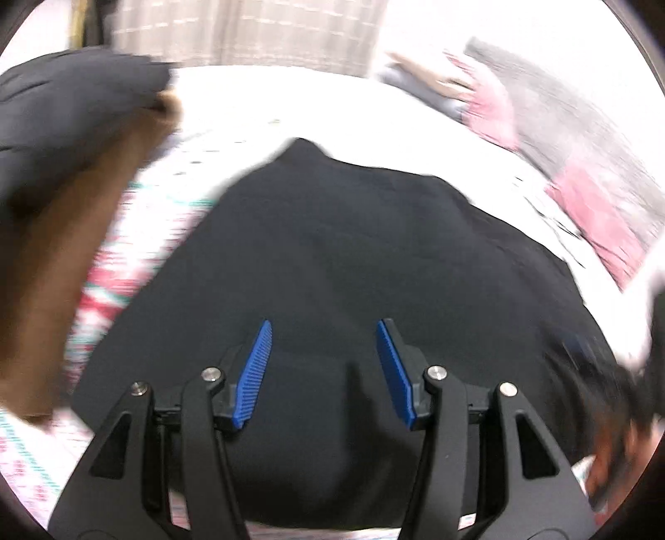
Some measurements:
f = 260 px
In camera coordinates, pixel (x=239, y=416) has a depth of 6.2 cm.
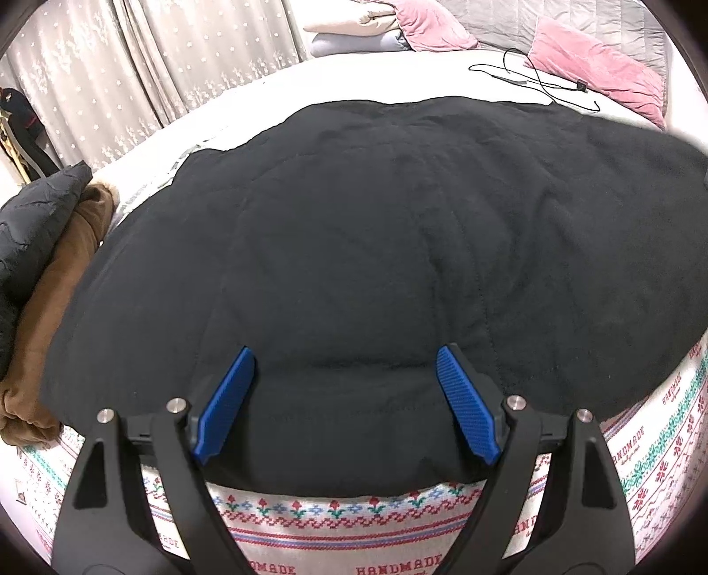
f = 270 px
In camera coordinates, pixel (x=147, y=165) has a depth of 45.8 cm.
